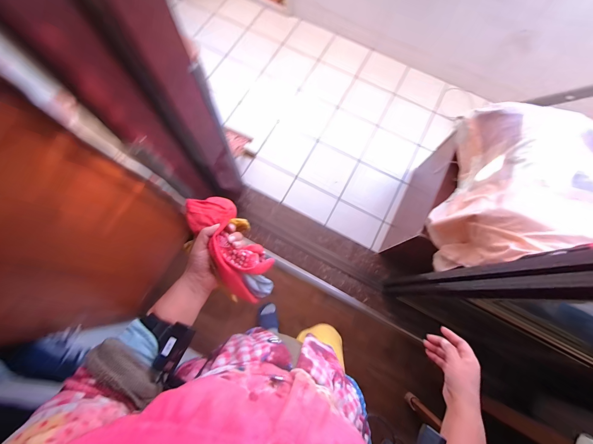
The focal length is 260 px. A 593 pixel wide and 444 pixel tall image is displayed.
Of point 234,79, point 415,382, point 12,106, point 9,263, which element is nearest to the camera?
point 12,106

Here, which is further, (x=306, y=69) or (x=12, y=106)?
(x=306, y=69)

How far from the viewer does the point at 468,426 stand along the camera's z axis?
16.19 inches

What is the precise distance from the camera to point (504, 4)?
5.132 feet

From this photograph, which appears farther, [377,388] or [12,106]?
[377,388]

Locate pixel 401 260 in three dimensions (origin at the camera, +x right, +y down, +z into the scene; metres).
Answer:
(0.575, 0.211, 1.395)

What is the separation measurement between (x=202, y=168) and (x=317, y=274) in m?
0.875

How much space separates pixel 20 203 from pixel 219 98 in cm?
152.5

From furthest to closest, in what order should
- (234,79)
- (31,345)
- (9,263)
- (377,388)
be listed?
(234,79)
(377,388)
(31,345)
(9,263)

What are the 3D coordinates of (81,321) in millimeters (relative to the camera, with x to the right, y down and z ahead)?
(-705, 325, 839)

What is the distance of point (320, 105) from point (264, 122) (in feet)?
1.468

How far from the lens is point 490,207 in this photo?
81.3cm

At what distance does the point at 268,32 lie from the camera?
2037mm

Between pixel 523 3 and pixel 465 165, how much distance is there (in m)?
1.351

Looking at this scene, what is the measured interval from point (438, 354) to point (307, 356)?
285 mm

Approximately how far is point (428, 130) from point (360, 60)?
2.601 feet

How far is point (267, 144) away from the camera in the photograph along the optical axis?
1.790m

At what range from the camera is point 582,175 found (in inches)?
29.94

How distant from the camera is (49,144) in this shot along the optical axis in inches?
20.39

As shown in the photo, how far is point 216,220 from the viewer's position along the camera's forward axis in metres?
0.485

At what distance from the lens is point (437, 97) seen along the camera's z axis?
1940 mm

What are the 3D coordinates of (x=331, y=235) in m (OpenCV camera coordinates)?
(0.212, 0.080, 1.571)
